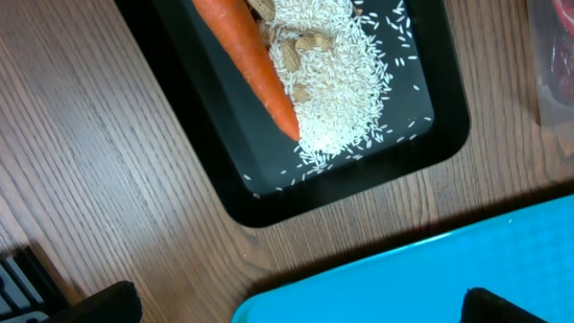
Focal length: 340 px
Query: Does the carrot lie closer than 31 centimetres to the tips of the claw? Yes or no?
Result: Yes
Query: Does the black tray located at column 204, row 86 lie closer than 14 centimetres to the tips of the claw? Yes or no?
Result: No
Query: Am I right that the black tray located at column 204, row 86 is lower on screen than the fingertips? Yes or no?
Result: No
